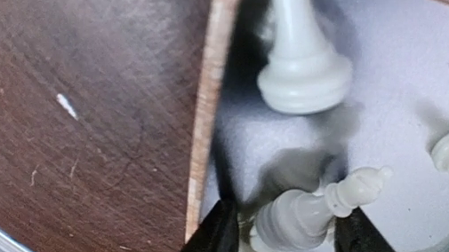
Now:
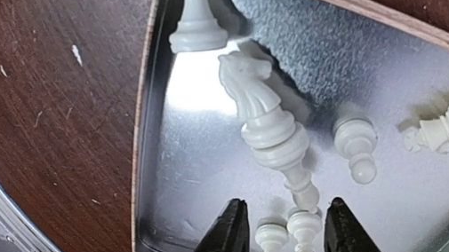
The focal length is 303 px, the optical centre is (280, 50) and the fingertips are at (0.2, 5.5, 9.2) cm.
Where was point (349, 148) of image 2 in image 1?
out of view
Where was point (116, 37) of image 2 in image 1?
[122, 80]
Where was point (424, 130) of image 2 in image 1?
out of view
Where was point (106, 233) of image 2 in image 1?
out of view
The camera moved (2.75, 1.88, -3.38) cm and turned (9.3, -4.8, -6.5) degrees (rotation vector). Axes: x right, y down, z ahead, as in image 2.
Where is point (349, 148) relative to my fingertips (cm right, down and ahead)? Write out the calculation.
Match in image 1: out of view, so can't triangulate
Depth by eye ≈ 9.8 cm
Right of the camera ≈ 2.4 cm
Down from the camera ≈ 3.4 cm
From the fingertips = (right, down, depth) - fingertips = (2.4, 3.4, 9.8) - (0.2, 5.5, 9.2) = (2.2, -2.1, 0.6) cm
Is that point where the fingertips would close? maybe
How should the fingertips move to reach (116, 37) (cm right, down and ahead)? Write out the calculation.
Match in image 1: (122, 80)
Lens distortion: large, but it mostly cancels out here
Without the rotation = (122, 80) rotated by (-9.3, 4.8, 6.5) degrees = (145, 112)
Disparity in y = 112 - 37 = 75 px
Pixels from centre = 112 - 50 = 62 px
Depth = (focal length × move down - pixels from centre × move ahead) / disparity = (303 × 1.88 - 62 × (-3.38)) / 75 = (569.64 - (-209.56)) / 75 = 779.2 / 75 = 10.4 cm
Right of the camera ≈ -6.3 cm
Down from the camera ≈ -0.5 cm
From the fingertips = (right, down, depth) - fingertips = (-6.3, -0.5, 10.4) - (0.2, 5.5, 9.2) = (-6.5, -6.0, 1.2) cm
Is that point where the fingertips would close? no
